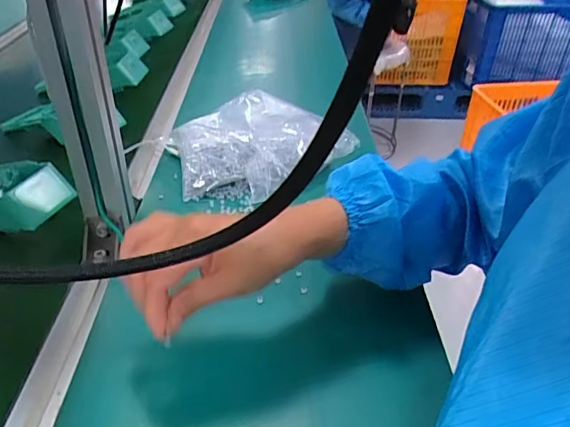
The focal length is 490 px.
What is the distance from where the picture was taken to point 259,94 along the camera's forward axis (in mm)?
681

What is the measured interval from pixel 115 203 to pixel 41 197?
0.10 meters

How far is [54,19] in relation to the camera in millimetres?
370

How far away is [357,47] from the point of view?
1784mm

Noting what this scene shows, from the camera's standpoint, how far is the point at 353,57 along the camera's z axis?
1801 mm

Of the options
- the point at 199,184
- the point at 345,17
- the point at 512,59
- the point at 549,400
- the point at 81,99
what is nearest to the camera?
the point at 549,400

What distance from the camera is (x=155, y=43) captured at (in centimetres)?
108.2

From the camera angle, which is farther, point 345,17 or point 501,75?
point 501,75

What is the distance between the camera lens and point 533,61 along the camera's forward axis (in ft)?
7.24

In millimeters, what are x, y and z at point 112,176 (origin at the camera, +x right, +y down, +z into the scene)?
(-173, -37, 479)

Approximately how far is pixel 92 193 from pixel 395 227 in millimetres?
295

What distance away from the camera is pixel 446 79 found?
94.12 inches

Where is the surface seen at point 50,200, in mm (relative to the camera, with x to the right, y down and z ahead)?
(-262, -15, 529)

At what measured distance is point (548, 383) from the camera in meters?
0.23

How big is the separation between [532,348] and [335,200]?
0.19 metres

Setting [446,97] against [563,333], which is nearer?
[563,333]

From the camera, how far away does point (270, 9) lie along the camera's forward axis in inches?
54.74

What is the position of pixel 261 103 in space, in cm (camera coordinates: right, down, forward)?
(-3.3, -15.1, 66.8)

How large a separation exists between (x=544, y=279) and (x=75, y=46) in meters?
0.37

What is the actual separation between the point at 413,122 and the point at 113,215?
2.10 metres

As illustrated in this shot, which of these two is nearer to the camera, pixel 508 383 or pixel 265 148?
pixel 508 383

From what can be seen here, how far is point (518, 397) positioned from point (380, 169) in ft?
0.68

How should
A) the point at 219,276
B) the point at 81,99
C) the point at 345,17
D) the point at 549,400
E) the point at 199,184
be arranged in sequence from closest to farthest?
the point at 549,400
the point at 219,276
the point at 81,99
the point at 199,184
the point at 345,17
